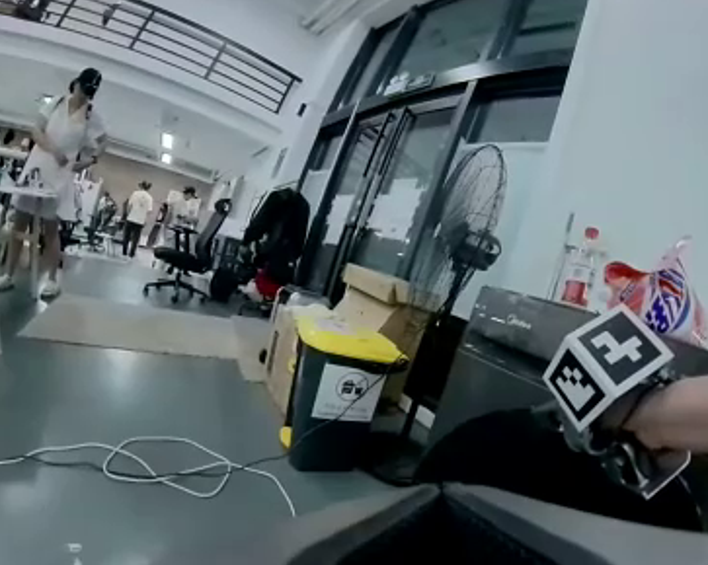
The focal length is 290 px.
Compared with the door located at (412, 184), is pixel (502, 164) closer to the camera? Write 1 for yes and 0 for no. 1
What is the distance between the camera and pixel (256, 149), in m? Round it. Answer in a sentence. Pixel (256, 149) is at a depth of 5.32 m.
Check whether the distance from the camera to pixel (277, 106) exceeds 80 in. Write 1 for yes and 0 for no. 1
